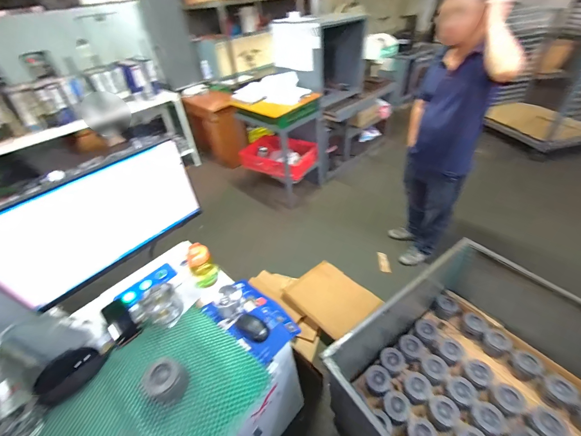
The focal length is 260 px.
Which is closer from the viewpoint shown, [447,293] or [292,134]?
[447,293]

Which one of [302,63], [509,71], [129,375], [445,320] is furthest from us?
[302,63]

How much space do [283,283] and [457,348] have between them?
1070mm

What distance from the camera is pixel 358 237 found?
2.342 metres

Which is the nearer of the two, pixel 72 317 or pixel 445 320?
pixel 72 317

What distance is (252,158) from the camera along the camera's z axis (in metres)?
2.469

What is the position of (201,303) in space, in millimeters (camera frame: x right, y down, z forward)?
(-314, 305, 940)

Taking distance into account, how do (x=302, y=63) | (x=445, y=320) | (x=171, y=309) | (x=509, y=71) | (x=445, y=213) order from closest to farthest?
(x=171, y=309), (x=509, y=71), (x=445, y=320), (x=445, y=213), (x=302, y=63)

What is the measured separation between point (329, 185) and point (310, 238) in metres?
0.520

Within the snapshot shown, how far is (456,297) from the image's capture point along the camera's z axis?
49.52 inches

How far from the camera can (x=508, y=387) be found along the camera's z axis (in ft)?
3.190

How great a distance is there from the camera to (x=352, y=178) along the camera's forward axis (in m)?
2.520

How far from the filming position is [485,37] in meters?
1.041

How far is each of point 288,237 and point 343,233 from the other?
1.643 feet

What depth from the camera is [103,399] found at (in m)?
0.703

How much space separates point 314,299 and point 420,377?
0.858 m

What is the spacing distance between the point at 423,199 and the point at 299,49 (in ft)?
5.126

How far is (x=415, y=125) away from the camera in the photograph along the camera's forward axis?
1.590m

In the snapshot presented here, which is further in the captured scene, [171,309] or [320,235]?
[320,235]

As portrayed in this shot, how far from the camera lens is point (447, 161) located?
151.1 cm

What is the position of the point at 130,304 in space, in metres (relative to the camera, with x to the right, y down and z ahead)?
(-0.555, 0.299, 0.914)

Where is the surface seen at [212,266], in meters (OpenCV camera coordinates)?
(-0.292, 0.182, 0.996)

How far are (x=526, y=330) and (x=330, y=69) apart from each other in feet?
7.532
